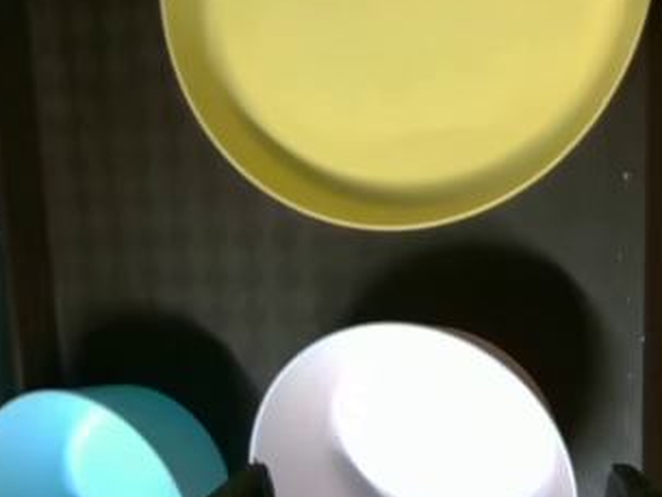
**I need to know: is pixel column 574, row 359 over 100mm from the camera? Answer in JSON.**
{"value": true}

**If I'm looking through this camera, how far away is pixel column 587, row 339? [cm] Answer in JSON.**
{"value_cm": 25.0}

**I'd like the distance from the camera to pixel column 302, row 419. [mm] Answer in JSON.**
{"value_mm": 281}

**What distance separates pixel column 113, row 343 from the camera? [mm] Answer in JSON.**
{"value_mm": 344}

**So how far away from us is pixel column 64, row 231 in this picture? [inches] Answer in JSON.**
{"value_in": 13.7}

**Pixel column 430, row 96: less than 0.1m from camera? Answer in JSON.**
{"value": false}

